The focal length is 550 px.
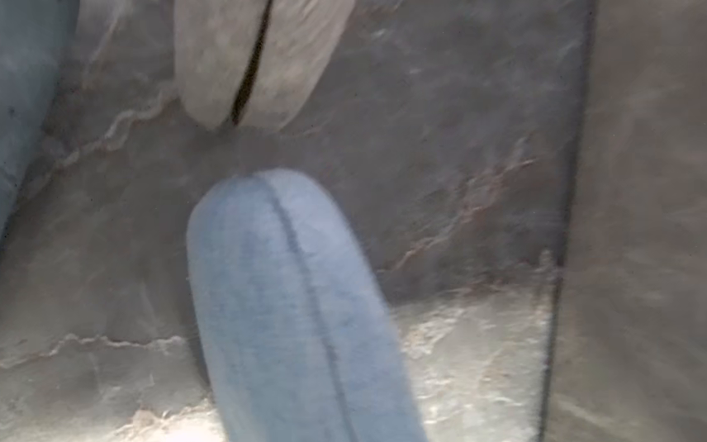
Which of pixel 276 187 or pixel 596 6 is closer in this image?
pixel 276 187

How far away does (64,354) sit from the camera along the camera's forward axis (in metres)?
0.129

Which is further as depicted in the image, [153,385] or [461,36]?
[461,36]

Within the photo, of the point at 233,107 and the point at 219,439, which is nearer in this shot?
the point at 233,107

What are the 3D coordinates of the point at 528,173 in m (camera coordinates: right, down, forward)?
(0.047, -0.011, 0.177)

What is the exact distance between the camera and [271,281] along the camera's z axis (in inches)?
3.87

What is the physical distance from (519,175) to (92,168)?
0.119 metres

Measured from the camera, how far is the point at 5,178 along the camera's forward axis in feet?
0.328

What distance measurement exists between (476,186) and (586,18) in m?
0.053

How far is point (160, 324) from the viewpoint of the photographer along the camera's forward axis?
5.45 inches

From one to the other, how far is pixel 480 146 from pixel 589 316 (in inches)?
2.12

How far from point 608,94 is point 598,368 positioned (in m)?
0.069

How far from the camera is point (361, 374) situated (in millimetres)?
97

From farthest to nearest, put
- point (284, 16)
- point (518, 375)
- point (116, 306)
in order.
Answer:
point (518, 375) > point (116, 306) > point (284, 16)

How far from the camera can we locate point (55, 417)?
12.8cm

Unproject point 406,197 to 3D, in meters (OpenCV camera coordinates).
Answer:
(0.013, -0.005, 0.164)

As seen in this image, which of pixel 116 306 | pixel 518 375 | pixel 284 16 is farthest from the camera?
pixel 518 375

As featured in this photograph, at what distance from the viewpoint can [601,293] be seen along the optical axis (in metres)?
0.165

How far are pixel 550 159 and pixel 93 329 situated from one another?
0.136 meters

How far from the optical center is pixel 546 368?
18.3cm

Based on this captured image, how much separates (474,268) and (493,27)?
61 millimetres

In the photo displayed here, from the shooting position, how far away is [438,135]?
167mm

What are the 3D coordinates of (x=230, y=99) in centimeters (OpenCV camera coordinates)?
(-2.3, -2.0, 10.4)
